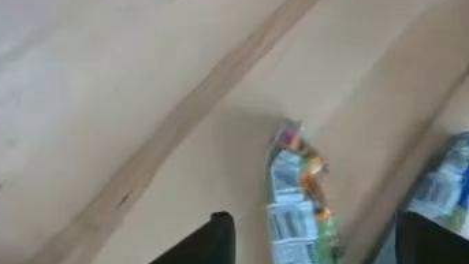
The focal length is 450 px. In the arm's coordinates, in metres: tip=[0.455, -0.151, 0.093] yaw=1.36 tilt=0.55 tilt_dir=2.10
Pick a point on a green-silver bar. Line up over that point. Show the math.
Green-silver bar: pixel (300, 260)
Going straight down, the gripper lands at: (214, 202)
Offset right in the picture ≈ 0.033 m
Offset up in the picture ≈ -0.025 m
Picture right, in the arm's axes = (cos(yaw), sin(yaw)) = (cos(1.36), sin(1.36)) = (0.209, 0.978)
Picture up, in the arm's axes = (-sin(yaw), cos(yaw)) = (-0.978, 0.209)
Move = offset right × picture right + offset up × picture up = 0.033 × (0.209, 0.978) + (-0.025) × (-0.978, 0.209) = (0.031, 0.027) m
Target = tip + move = (0.455, -0.151) + (0.031, 0.027) = (0.486, -0.124) m
Length of the move = √(0.031² + 0.027²) = 0.041 m
Lined up before moving (within 0.02 m)? 0.041 ≥ 0.02, so no
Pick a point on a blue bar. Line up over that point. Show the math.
Blue bar: pixel (439, 196)
Going straight down, the gripper lands at: (214, 202)
Offset right in the picture ≈ 0.114 m
Offset up in the picture ≈ 0.001 m
Picture right, in the arm's axes = (cos(yaw), sin(yaw)) = (cos(1.36), sin(1.36)) = (0.209, 0.978)
Picture up, in the arm's axes = (-sin(yaw), cos(yaw)) = (-0.978, 0.209)
Move = offset right × picture right + offset up × picture up = 0.114 × (0.209, 0.978) + 0.001 × (-0.978, 0.209) = (0.023, 0.112) m
Target = tip + move = (0.455, -0.151) + (0.023, 0.112) = (0.478, -0.039) m
Length of the move = √(0.023² + 0.112²) = 0.114 m
Lined up before moving (within 0.02 m)? 0.114 ≥ 0.02, so no
